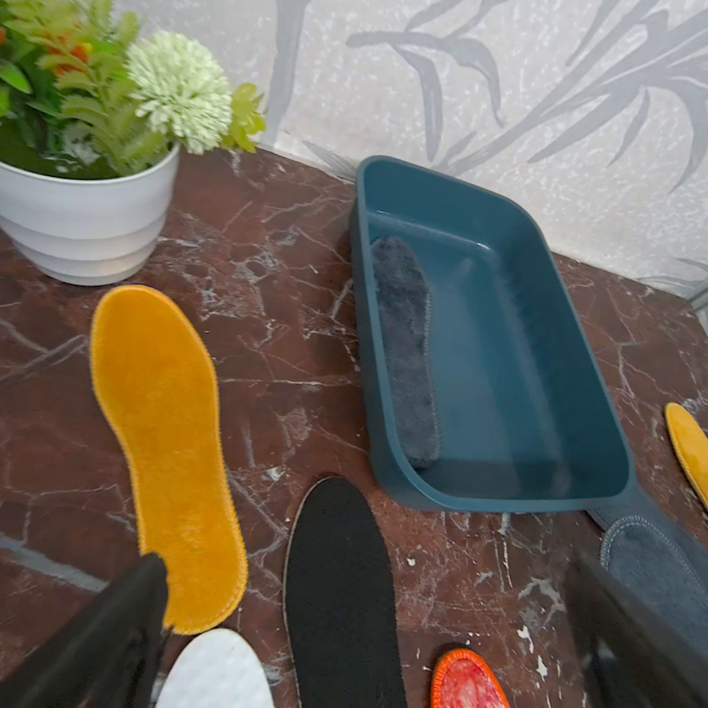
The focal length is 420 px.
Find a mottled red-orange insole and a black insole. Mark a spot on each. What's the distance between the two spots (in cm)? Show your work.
Mottled red-orange insole: at (465, 689), depth ≈ 28.7 cm
Black insole: at (341, 613), depth ≈ 27.9 cm
Difference across the image ≈ 10.0 cm
Depth difference = 28.7 - 27.9 = 0.8 cm
Total distance = sqrt(difference across the image^2 + depth difference^2) = sqrt(10.0^2 + 0.8^2) = 10.0 cm
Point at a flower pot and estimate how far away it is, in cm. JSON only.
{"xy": [84, 228], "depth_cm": 26.4}
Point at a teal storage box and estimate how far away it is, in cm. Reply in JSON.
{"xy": [535, 445], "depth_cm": 42.6}
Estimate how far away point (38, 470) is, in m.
0.257
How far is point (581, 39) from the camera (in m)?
0.457
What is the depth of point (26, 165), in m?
0.264
